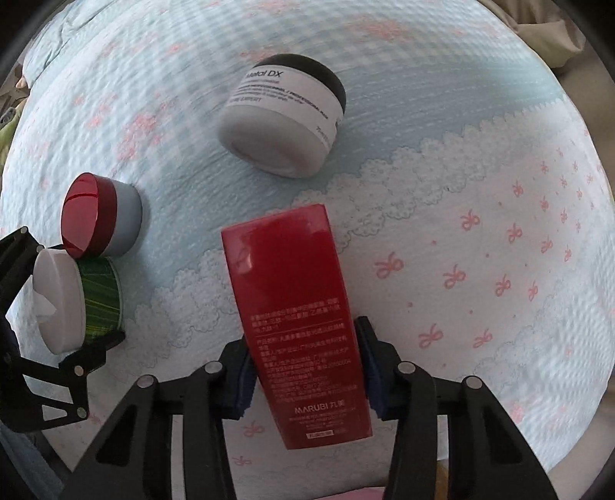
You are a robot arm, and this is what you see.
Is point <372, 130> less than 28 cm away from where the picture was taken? Yes
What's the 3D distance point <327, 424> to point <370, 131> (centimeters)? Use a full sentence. Point <370, 131> lies at a distance from point <327, 424> of about 15.7 cm.
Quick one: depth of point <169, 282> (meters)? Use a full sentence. Relative to the camera, point <169, 282> sits at a depth of 0.131 m.
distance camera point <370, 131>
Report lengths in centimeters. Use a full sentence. Point <370, 131> is at a depth of 12.3 cm.
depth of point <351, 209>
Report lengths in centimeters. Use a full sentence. The z-distance from the camera to point <351, 209> is 12.2 cm.
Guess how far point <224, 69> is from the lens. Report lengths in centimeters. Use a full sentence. The camera sees point <224, 69> at a depth of 13.4 cm.
